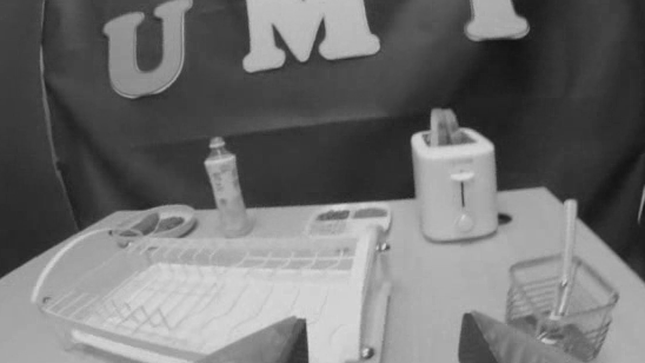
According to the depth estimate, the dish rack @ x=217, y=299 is 497 millimeters from the camera.
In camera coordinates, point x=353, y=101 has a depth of 914 millimeters.
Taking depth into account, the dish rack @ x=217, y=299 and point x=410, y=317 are 267 millimeters apart.
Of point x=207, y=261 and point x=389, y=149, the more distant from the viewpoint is point x=389, y=149.
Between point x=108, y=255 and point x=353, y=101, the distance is 714 millimeters.
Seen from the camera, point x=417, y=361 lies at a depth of 317 millimeters.
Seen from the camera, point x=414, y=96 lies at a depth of 879 millimeters.
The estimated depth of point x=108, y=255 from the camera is 731 millimeters.
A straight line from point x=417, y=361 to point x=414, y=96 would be 724 millimeters long.
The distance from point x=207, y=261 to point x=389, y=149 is 530 millimeters.
